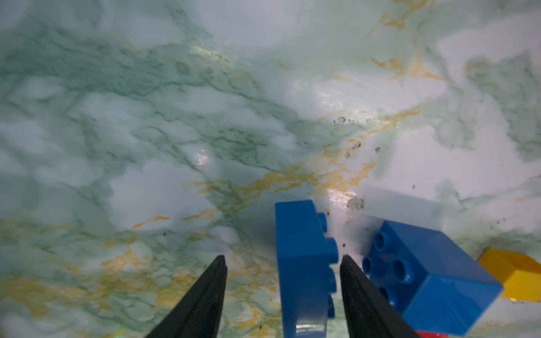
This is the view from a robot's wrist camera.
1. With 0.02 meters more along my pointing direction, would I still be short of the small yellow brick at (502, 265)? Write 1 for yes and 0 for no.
0
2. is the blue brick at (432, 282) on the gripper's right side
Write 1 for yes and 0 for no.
1
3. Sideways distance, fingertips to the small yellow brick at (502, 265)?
12.8 centimeters right
